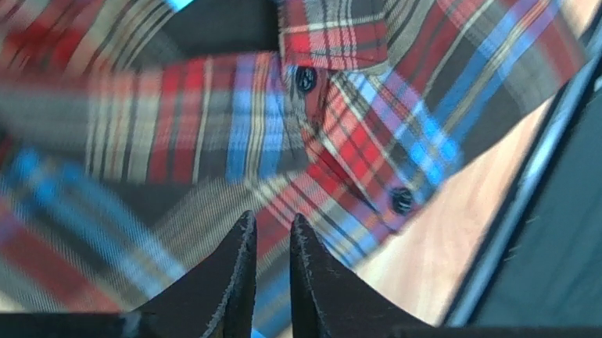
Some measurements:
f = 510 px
Q1. Sliding the plaid shirt near (107, 117) straight sideways out of the frame, which way is the shorter trip, right or left?
A1. left

Q2. If this photo were rotated 180 degrees, which side would the dark button near (403, 201) be on, right or left?
A2. left

Q3. Which side edge of the image, right or left, would the dark button near (403, 201) reach if pushed sideways along the longest route out?
A3. left

